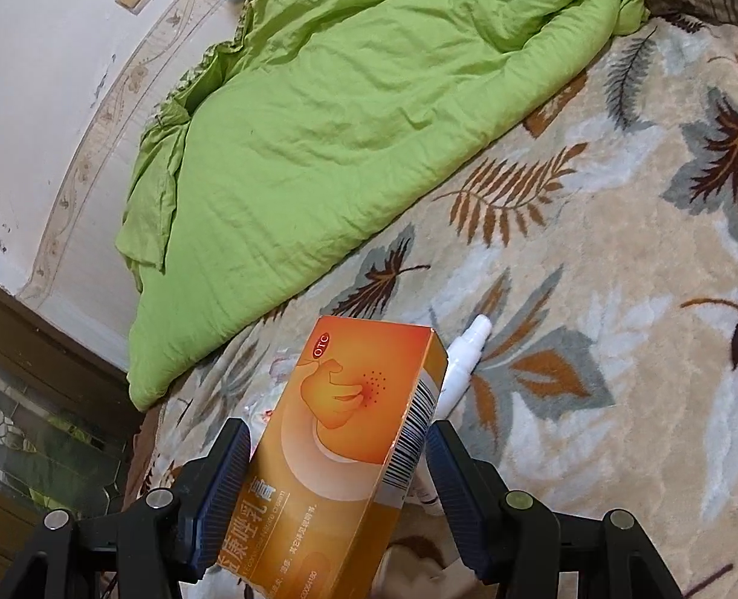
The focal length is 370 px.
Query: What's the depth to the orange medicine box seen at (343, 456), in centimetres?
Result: 10.0 centimetres.
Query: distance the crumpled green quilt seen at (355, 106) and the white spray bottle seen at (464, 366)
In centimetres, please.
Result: 40.0 centimetres.
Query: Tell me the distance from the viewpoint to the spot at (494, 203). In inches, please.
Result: 13.1 inches.
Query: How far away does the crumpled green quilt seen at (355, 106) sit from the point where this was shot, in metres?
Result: 0.469 metres.
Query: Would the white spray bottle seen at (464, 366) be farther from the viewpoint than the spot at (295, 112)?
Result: Nope.
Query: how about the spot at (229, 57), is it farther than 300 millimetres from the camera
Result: Yep.
